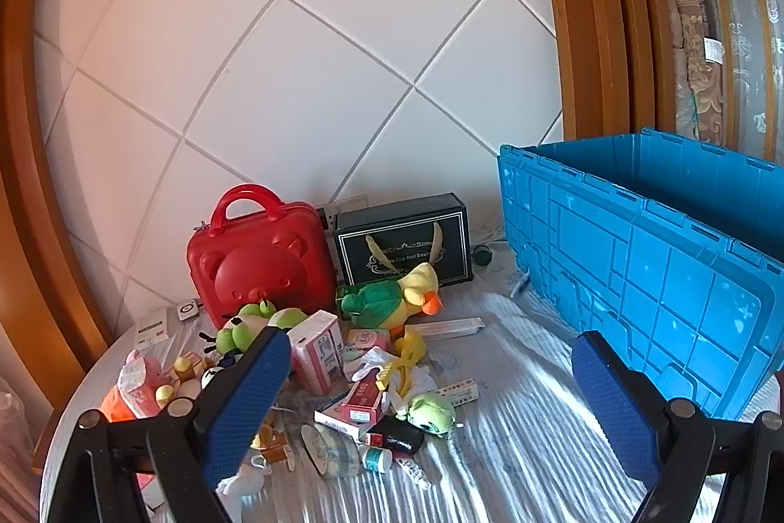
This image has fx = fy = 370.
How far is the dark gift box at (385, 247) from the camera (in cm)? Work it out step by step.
True size ≈ 27.6 cm
Endpoints: (339, 254), (468, 236)
Size in pixels = √((468 − 339)² + (254 − 236)²) = 130 px
Depth = focal length × true size / size in pixels = 370 × 27.6 / 130 = 78.6 cm
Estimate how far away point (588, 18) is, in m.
0.848
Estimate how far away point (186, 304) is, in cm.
81.5
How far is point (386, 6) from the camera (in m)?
0.784
